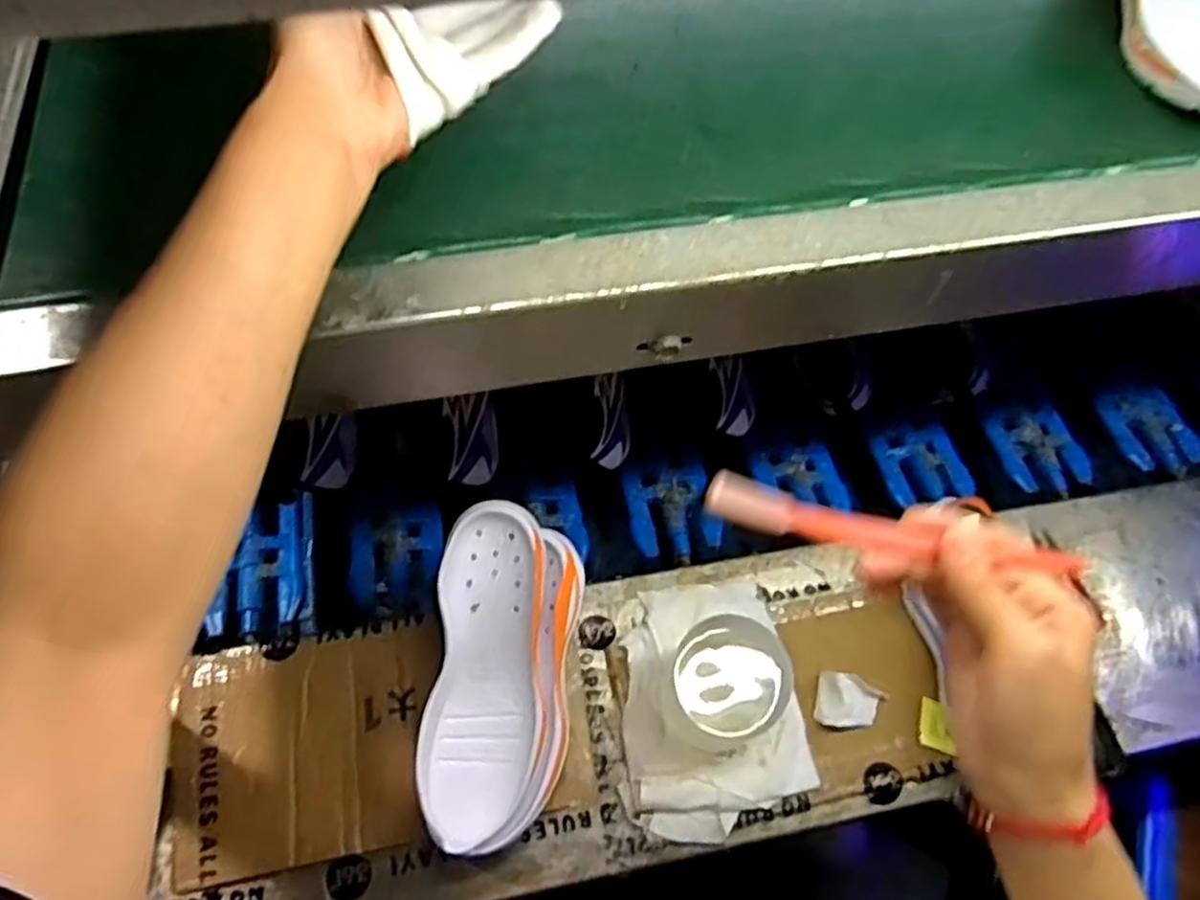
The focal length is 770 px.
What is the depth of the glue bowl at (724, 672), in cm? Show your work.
Endpoints: (731, 613), (731, 748)
Real size: about 11.0 cm
Size in the image = 748 - 613 = 135 px
Distance from the camera = focal length * real size / size in the image = 770 * 11.0 / 135 = 62.7 cm
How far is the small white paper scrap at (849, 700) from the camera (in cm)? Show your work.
Endpoints: (815, 697), (886, 697)
Real size: about 6.0 cm
Size in the image = 886 - 815 = 71 px
Distance from the camera = focal length * real size / size in the image = 770 * 6.0 / 71 = 65.1 cm
